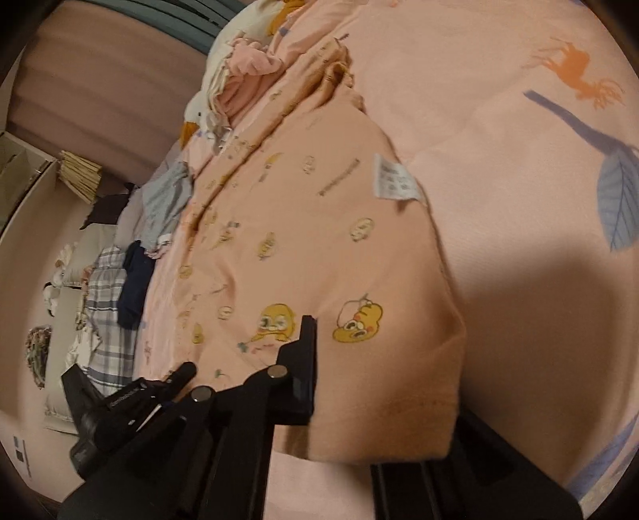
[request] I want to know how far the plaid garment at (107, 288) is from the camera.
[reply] 752 mm
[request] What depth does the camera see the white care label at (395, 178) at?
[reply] 123 mm
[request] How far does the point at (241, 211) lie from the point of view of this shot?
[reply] 254 mm
